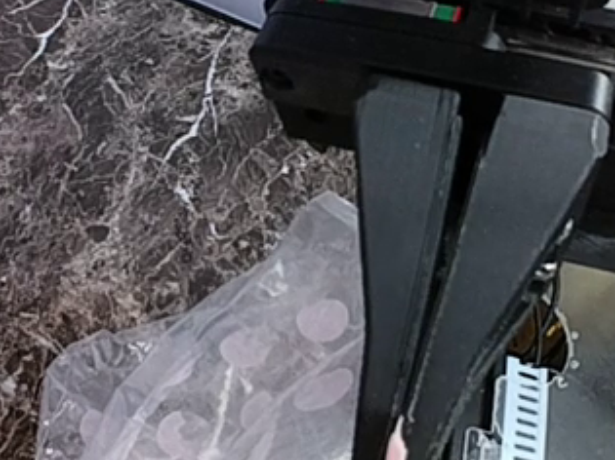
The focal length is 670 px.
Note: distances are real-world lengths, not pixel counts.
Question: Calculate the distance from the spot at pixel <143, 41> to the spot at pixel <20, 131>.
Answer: Estimated: 162 mm.

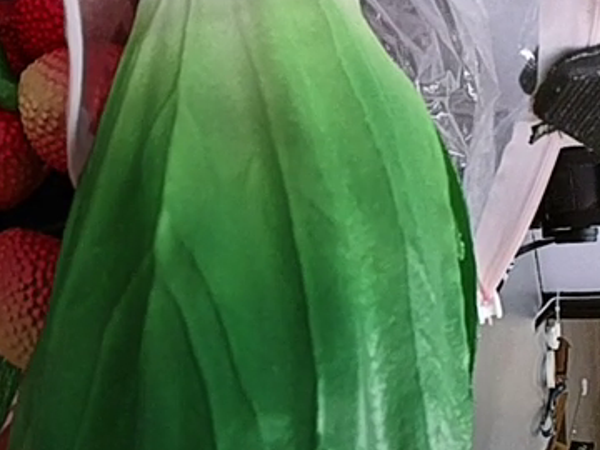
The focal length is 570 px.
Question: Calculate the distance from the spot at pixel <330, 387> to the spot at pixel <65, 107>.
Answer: Estimated: 92 mm.

